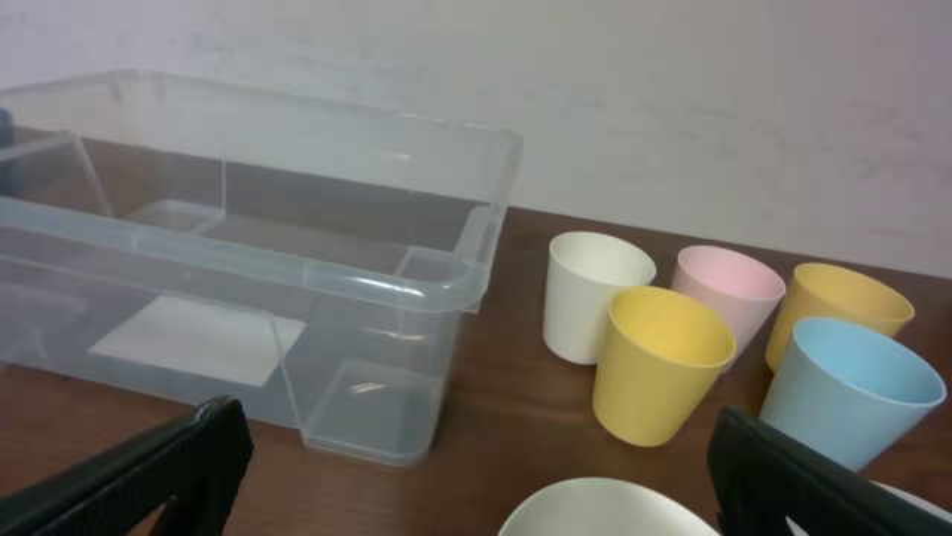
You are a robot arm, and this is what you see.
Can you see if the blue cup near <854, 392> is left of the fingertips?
No
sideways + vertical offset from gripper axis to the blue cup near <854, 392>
Right by 8.1 in, down by 3.8 in
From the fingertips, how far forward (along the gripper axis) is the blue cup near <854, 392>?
5.3 in
